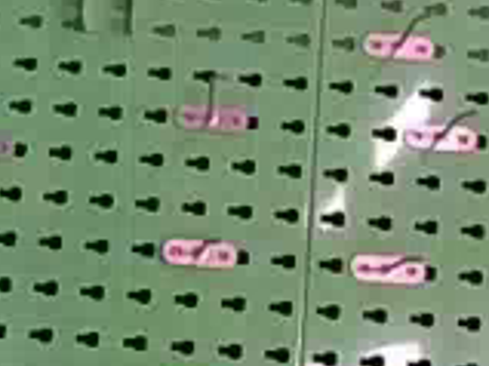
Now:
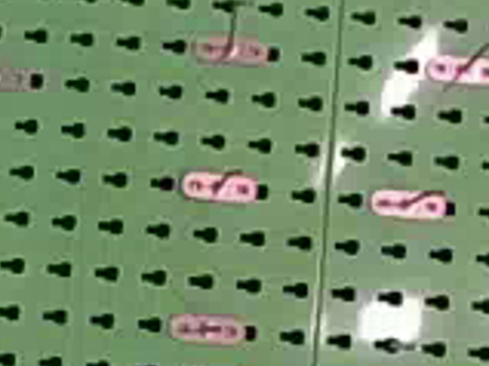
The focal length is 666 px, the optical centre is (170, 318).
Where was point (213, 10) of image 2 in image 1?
[193, 81]
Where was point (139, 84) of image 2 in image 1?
[121, 152]
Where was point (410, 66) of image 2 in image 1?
[388, 133]
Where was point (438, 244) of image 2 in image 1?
[418, 308]
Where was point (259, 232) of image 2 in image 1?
[240, 297]
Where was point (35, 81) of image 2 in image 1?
[19, 150]
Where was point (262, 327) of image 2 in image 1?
out of view
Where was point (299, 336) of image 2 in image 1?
out of view
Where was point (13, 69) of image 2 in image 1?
out of view
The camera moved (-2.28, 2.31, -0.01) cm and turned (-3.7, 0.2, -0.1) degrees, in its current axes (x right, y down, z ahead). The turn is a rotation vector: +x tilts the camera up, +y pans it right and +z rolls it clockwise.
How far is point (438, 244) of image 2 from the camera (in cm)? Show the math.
In image 1: (418, 308)
Lens distortion: small
With the camera's turn undone = (418, 308) rotated by (3.7, -0.2, 0.1) degrees = (416, 265)
Disparity in x = 416 - 438 = -22 px
Pixels from centre = 416 - 170 = 246 px
Depth = (focal length · move right - pixels from centre · move ahead) / disparity = (666 · (-2.28) - 246 · (-0.01)) / (-22) = (-1518.48 - (-2.46)) / (-22) = -1516.02 / (-22) = 68.9 cm
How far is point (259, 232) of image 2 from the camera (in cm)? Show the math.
In image 1: (240, 297)
Lens distortion: small
With the camera's turn undone = (240, 297) rotated by (3.7, -0.2, 0.1) degrees = (238, 254)
Disparity in y = 254 - 232 = 22 px
Pixels from centre = 254 - 318 = -64 px
Depth = (focal length · move down - pixels from centre · move ahead) / disparity = (666 · 2.31 - (-64) · (-0.01)) / 22 = (1538.46 - 0.64) / 22 = 1537.82 / 22 = 69.9 cm
